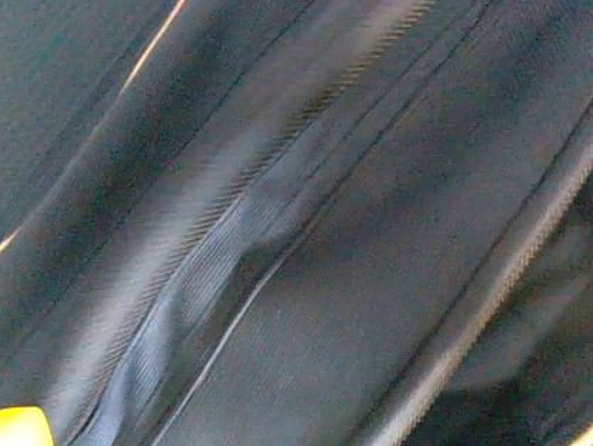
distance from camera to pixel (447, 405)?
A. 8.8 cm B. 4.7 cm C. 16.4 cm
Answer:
C
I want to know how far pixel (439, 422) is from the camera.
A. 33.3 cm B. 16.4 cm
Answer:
B
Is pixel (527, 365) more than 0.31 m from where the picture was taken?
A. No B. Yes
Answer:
A
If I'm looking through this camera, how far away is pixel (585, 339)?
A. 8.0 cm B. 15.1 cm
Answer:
B
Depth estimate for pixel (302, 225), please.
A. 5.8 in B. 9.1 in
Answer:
A
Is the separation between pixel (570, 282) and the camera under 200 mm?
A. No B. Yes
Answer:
B
